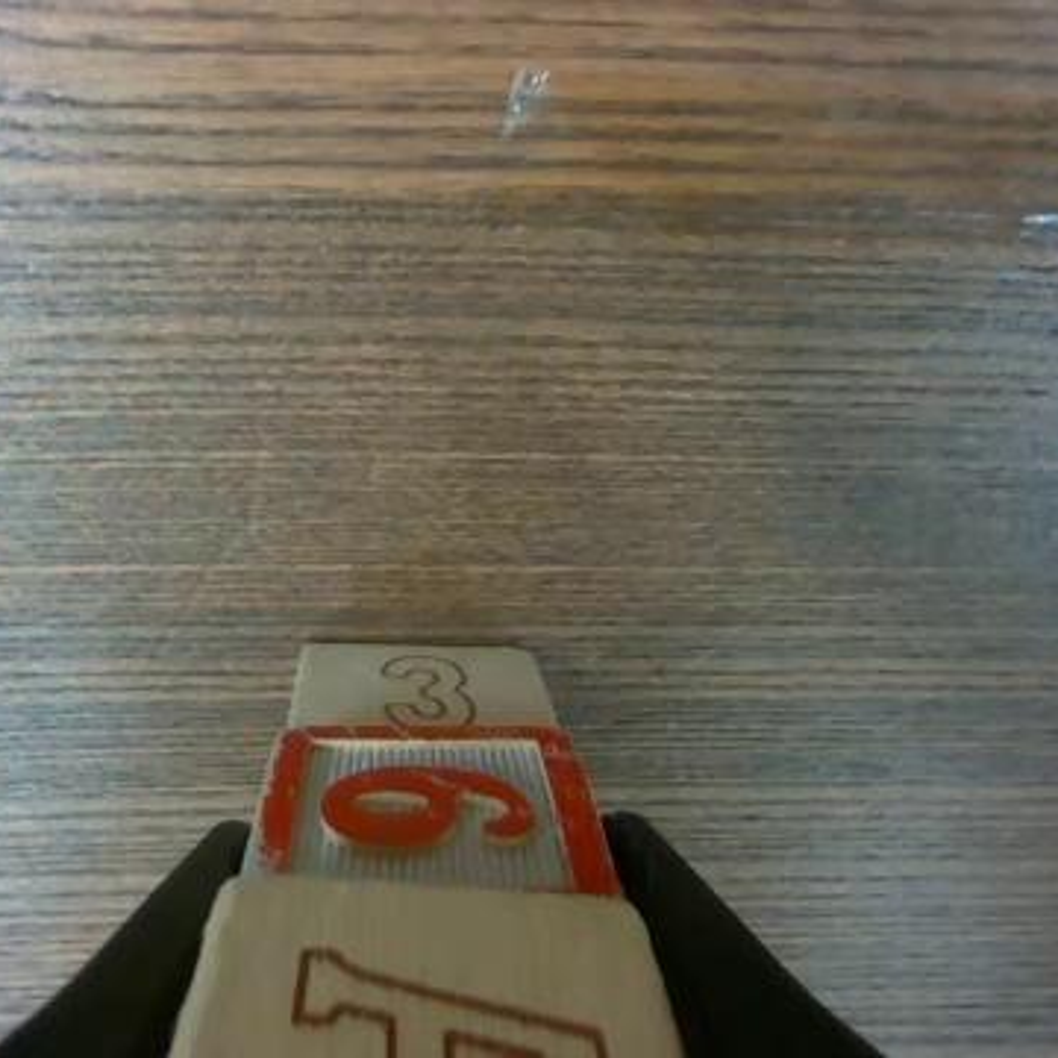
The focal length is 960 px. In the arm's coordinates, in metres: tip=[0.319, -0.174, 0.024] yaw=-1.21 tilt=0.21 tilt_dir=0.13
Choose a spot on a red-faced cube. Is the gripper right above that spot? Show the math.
Red-faced cube: pixel (436, 806)
Where the gripper would land: (414, 712)
Gap right in the image ≈ 0.000 m
Gap up in the image ≈ 0.014 m, ignoring height (the point only appears below the landing spot because of the viewpoint)
Image right, in the arm's axes = (cos(yaw), sin(yaw)) = (cos(-1.21), sin(-1.21)) = (0.353, -0.936)
Image up, in the arm's axes = (-sin(yaw), cos(yaw)) = (0.936, 0.353)
Move = gap right × image right + gap up × image up = 0.000 × (0.353, -0.936) + 0.014 × (0.936, 0.353) = (0.013, 0.005) m
New position = tip + move = (0.319, -0.174) + (0.013, 0.005) = (0.332, -0.169) m
Distance to move = √(0.013² + 0.005²) = 0.014 m
Lined up (within 0.02 m)? 0.014 < 0.02, so yes
